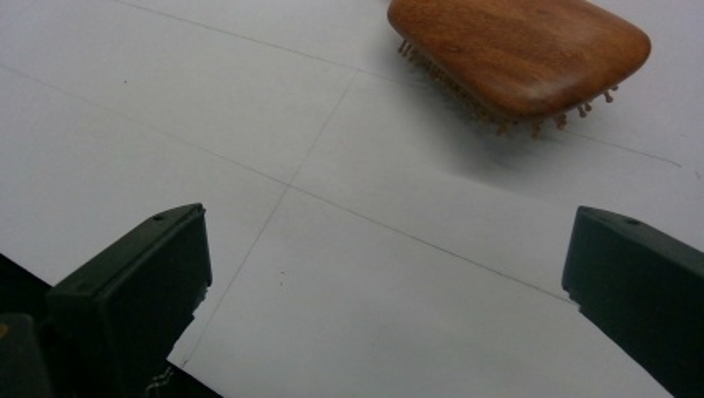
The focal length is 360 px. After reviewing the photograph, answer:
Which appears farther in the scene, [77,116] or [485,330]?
[77,116]

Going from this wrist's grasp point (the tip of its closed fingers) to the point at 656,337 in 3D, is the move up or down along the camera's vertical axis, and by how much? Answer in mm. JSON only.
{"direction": "down", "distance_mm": 20}

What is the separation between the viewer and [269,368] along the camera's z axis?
0.17m

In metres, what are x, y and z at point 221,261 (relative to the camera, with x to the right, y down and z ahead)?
(-0.071, 0.035, 0.198)

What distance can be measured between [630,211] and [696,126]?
6.7cm

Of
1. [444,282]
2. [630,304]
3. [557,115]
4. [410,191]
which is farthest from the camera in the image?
[410,191]

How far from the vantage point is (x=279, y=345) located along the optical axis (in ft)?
0.58

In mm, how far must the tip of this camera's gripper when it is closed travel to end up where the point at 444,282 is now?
85

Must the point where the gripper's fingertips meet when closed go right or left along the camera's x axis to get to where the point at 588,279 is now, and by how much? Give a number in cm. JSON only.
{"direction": "right", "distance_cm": 4.7}

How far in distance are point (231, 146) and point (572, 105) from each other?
0.612ft

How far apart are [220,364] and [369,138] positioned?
0.15 metres

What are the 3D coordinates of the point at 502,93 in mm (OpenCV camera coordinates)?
(68, -47, 162)

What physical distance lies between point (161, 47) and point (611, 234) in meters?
0.30

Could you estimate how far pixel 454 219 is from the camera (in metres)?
0.19

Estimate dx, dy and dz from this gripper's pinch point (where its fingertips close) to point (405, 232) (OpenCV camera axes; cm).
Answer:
(2.0, 1.2, 8.0)

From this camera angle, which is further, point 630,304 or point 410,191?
point 410,191

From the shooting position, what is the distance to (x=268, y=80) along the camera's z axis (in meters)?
0.25

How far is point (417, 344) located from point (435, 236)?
54 mm

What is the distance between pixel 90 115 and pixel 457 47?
9.80 inches

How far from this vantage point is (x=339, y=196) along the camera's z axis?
0.674 feet

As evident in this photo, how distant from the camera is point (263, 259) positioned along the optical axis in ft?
0.64

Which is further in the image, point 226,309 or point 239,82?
point 239,82

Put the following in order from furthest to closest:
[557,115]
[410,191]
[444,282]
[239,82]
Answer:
1. [239,82]
2. [410,191]
3. [444,282]
4. [557,115]

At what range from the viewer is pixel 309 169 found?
0.21 meters

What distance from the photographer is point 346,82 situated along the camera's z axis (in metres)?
0.24

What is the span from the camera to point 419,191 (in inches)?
7.91

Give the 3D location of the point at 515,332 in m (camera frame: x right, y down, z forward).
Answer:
(0.077, 0.063, 0.168)
